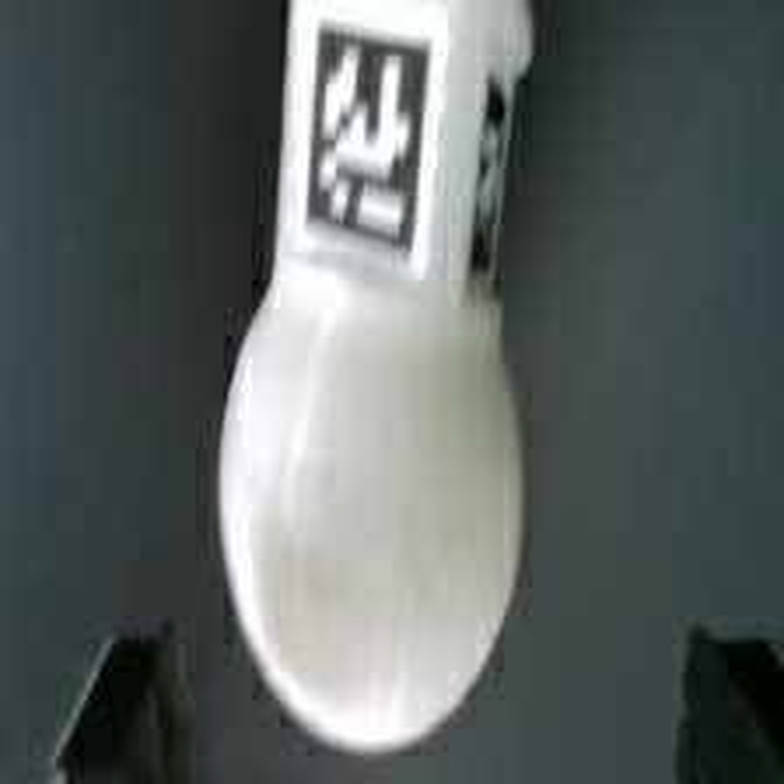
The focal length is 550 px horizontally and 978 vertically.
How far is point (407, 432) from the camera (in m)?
0.089
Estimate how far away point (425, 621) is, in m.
0.091
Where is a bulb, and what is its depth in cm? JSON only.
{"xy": [372, 484], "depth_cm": 8.7}
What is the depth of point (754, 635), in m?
0.169
